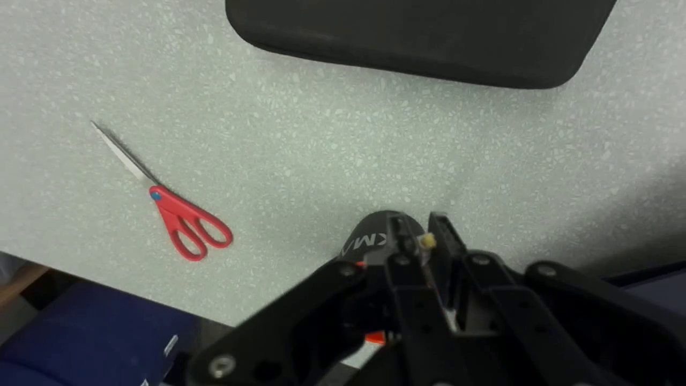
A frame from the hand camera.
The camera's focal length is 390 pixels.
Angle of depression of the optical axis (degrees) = 58
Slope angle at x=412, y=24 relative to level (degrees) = 3
